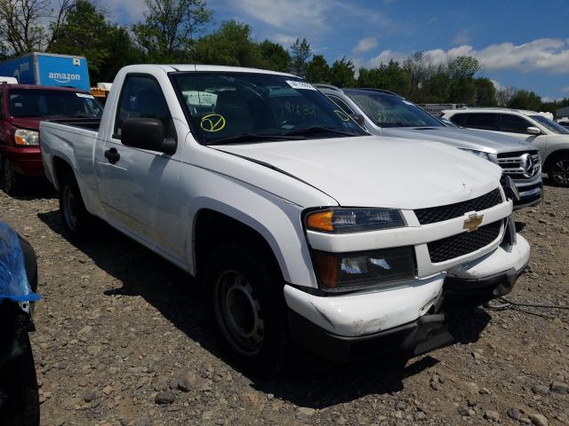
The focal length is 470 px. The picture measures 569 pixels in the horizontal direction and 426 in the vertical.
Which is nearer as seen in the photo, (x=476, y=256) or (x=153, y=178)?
(x=476, y=256)

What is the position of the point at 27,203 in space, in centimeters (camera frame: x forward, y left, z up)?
(706, 390, 14)

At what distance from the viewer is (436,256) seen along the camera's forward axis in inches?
93.1

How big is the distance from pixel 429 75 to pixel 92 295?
80721 mm

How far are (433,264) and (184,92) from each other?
6.70 ft

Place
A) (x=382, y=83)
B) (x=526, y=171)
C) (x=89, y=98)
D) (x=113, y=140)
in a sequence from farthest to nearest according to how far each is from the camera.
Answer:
(x=382, y=83)
(x=89, y=98)
(x=526, y=171)
(x=113, y=140)

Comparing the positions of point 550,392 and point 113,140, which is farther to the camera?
point 113,140

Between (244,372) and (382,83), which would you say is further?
(382,83)

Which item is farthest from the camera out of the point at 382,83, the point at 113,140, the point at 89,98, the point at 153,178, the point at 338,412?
the point at 382,83

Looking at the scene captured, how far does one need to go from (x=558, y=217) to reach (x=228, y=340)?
18.9 feet

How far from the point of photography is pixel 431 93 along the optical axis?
244 feet

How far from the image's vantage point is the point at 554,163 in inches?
407

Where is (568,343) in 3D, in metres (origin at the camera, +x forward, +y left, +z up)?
(3.20, -1.95, -0.89)

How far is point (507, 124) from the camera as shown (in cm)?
1062

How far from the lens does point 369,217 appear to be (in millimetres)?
2203

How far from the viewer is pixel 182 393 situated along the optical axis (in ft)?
8.69

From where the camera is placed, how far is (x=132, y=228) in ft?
12.4

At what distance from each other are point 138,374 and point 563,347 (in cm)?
279

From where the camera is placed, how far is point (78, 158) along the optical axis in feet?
14.6

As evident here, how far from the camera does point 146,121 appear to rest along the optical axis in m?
3.00

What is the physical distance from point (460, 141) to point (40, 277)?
15.8ft

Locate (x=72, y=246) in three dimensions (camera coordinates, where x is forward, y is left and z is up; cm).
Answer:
(513, 234, -37)

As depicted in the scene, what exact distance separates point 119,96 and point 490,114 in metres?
9.12
